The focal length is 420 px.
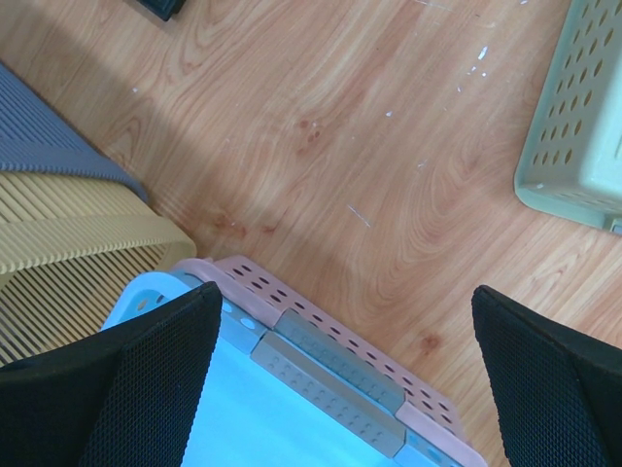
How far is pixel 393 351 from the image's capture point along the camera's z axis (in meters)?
0.299

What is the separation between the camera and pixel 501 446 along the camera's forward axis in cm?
29.0

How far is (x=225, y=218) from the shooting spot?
1.026ft

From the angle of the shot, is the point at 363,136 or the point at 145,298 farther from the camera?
the point at 363,136

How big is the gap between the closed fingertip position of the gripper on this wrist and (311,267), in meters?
0.155

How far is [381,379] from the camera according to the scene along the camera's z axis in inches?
8.78

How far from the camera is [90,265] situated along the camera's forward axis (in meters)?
0.331

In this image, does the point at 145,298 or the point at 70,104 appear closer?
the point at 145,298

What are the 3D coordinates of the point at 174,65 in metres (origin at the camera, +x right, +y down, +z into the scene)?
(-0.096, -0.118, 0.306)

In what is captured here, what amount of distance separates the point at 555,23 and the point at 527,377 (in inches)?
9.67

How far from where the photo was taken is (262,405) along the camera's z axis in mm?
287

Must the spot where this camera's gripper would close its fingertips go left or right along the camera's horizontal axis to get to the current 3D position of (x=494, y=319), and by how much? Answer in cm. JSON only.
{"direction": "right", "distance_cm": 4.3}

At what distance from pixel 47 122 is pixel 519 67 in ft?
0.938

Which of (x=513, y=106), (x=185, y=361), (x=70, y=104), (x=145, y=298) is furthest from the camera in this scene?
(x=70, y=104)

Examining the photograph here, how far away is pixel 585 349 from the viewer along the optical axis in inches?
3.23

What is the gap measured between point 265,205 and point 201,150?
61 mm

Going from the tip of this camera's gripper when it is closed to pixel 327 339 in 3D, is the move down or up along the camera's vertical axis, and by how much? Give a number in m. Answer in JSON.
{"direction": "down", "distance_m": 0.038}

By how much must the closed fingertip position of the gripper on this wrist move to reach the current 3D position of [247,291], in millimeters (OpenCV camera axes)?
(-46, 11, 79)

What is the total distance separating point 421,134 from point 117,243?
19.2 cm

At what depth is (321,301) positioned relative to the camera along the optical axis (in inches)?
12.01

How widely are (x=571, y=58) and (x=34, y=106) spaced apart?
1.027 feet

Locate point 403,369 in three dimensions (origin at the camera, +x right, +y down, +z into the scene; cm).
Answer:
(6.7, 9.8, 29.6)

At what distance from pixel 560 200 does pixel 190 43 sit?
0.894ft

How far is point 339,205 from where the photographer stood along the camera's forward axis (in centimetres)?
29.3

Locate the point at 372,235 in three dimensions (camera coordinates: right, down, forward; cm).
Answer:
(4.4, 0.2, 29.1)

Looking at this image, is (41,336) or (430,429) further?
(41,336)

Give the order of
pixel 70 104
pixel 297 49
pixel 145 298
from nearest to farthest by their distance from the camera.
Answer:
pixel 145 298 → pixel 297 49 → pixel 70 104
